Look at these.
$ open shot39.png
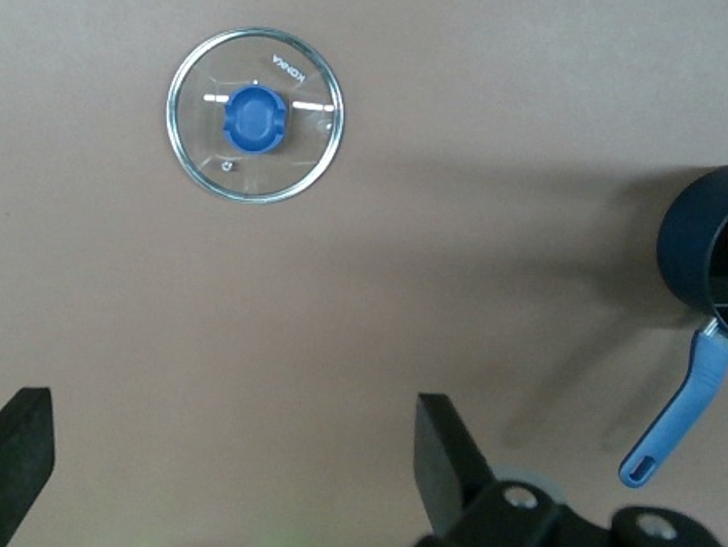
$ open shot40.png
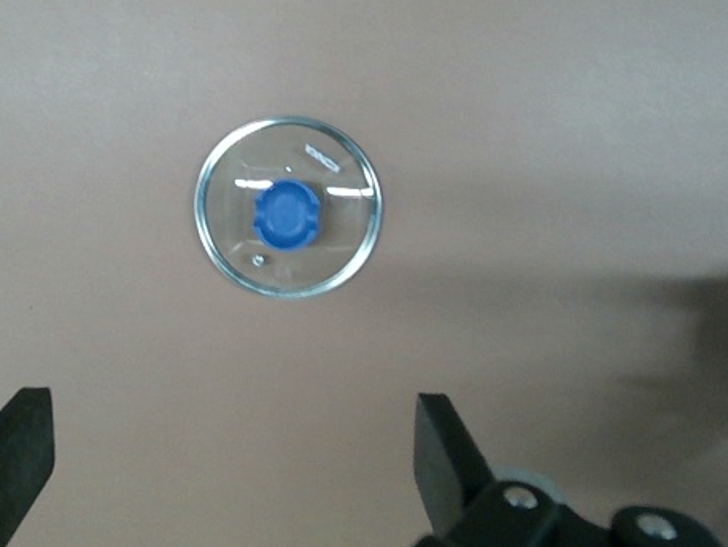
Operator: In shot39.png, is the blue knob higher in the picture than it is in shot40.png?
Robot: yes
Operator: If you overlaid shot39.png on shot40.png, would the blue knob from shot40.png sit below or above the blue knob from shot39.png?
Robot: below
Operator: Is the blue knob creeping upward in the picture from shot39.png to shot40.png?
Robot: no
